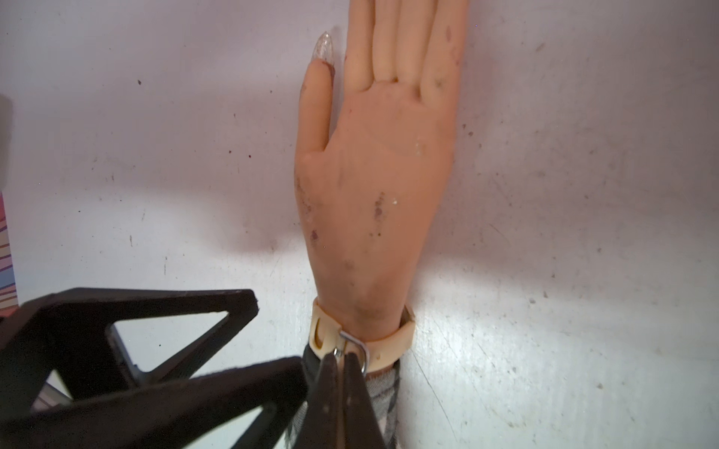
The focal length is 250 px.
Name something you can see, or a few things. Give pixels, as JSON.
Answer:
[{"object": "buckle", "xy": [356, 345]}]

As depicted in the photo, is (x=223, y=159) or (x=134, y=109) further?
(x=134, y=109)

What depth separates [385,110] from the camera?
0.12 meters

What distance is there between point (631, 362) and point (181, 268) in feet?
0.99

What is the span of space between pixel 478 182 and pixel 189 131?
21.7 centimetres

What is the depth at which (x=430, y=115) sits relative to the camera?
0.11 metres

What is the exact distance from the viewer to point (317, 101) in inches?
5.55

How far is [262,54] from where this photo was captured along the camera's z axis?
171 millimetres

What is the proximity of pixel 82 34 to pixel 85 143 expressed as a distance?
0.325ft

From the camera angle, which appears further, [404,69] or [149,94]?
[149,94]

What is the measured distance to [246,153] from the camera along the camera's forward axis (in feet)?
0.60

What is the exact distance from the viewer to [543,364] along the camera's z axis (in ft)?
0.42

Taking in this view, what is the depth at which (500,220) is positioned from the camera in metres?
0.13

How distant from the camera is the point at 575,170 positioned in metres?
0.12

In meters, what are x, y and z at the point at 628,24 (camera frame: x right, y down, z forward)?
(0.116, -0.077, 0.104)

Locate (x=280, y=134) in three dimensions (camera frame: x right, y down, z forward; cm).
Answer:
(-4.7, -5.7, 17.1)

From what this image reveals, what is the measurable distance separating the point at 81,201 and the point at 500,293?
411mm

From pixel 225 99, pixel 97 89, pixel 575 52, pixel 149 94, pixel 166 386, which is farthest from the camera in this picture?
pixel 97 89
